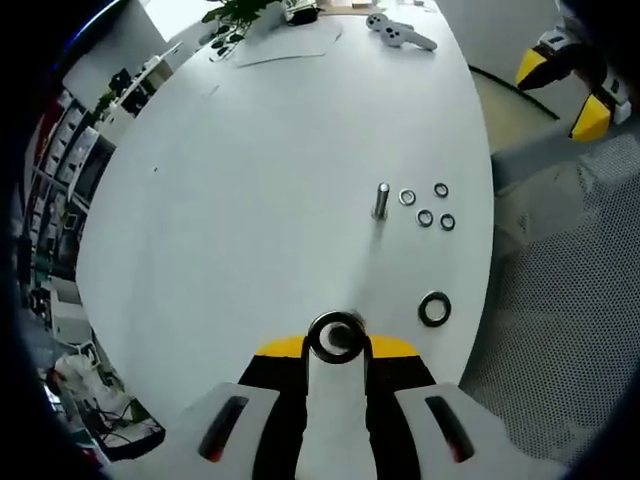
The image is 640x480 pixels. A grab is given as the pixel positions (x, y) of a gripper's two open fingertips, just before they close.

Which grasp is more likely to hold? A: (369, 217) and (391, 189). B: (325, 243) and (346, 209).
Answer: A

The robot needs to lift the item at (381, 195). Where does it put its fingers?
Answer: [[372, 194], [389, 212]]

